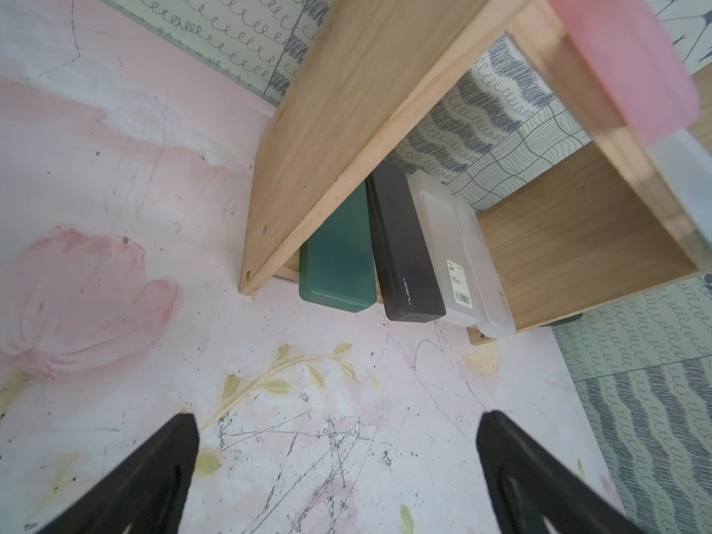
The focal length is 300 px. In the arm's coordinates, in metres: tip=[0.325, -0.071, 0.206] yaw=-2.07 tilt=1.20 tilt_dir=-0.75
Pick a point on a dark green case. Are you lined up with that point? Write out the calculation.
Dark green case: pixel (337, 259)
Spot straight below the gripper: (200, 473)
Error right in the image ≈ 0.057 m
Error up in the image ≈ 0.145 m
Image right, in the arm's axes = (cos(yaw), sin(yaw)) = (cos(-2.07), sin(-2.07)) = (-0.479, -0.878)
Image up, in the arm's axes = (-sin(yaw), cos(yaw)) = (0.878, -0.479)
Move = error right × image right + error up × image up = 0.057 × (-0.479, -0.878) + 0.145 × (0.878, -0.479) = (0.100, -0.120) m
New position = tip + move = (0.325, -0.071) + (0.100, -0.120) = (0.425, -0.191) m
Length of the move = √(0.100² + (-0.120)²) = 0.156 m
Lined up (within 0.02 m)? 0.156 ≥ 0.02, so no
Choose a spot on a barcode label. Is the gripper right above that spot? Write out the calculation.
Barcode label: pixel (460, 288)
Spot straight below the gripper: (200, 473)
Error right in the image ≈ 0.238 m
Error up in the image ≈ 0.180 m
Image right, in the arm's axes = (cos(yaw), sin(yaw)) = (cos(-2.07), sin(-2.07)) = (-0.479, -0.878)
Image up, in the arm's axes = (-sin(yaw), cos(yaw)) = (0.878, -0.479)
Move = error right × image right + error up × image up = 0.238 × (-0.479, -0.878) + 0.180 × (0.878, -0.479) = (0.044, -0.295) m
New position = tip + move = (0.325, -0.071) + (0.044, -0.295) = (0.369, -0.366) m
Length of the move = √(0.044² + (-0.295)²) = 0.298 m
Lined up (within 0.02 m)? 0.298 ≥ 0.02, so no
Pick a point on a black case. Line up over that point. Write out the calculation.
Black case: pixel (406, 259)
Spot straight below the gripper: (200, 473)
Error right in the image ≈ 0.144 m
Error up in the image ≈ 0.181 m
Image right, in the arm's axes = (cos(yaw), sin(yaw)) = (cos(-2.07), sin(-2.07)) = (-0.479, -0.878)
Image up, in the arm's axes = (-sin(yaw), cos(yaw)) = (0.878, -0.479)
Move = error right × image right + error up × image up = 0.144 × (-0.479, -0.878) + 0.181 × (0.878, -0.479) = (0.090, -0.213) m
New position = tip + move = (0.325, -0.071) + (0.090, -0.213) = (0.415, -0.284) m
Length of the move = √(0.090² + (-0.213)²) = 0.231 m
Lined up to begin with (within 0.02 m)? 0.231 ≥ 0.02, so no
